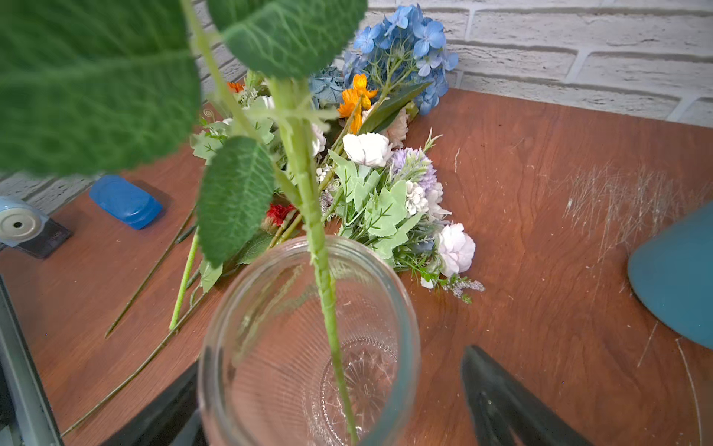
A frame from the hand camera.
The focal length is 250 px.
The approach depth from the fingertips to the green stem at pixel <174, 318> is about 155mm.
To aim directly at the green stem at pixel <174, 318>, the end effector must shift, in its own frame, down.
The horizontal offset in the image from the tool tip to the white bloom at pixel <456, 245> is 112mm to the right.
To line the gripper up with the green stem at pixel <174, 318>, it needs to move 195mm to the left.
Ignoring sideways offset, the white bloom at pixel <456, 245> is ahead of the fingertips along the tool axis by 138mm.
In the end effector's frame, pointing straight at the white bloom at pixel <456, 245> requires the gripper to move down.
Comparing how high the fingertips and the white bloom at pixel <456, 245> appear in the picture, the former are lower.
